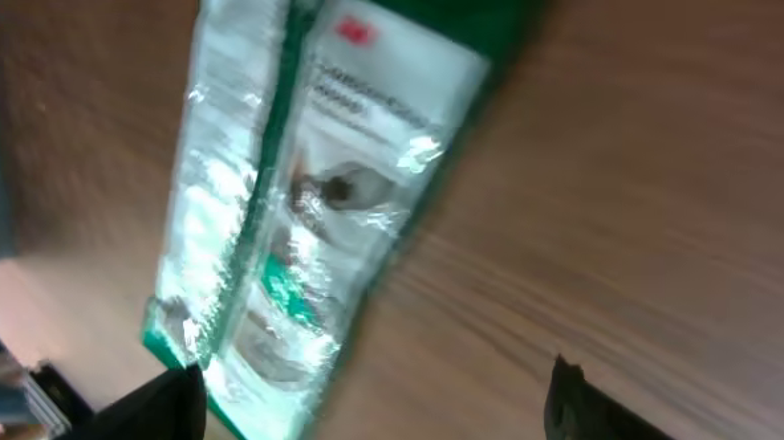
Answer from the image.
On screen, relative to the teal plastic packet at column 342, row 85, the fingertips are lower.
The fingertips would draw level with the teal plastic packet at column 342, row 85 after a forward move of 4.5 inches.
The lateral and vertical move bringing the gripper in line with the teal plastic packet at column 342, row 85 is 0.4 inches to the left and 2.1 inches up.
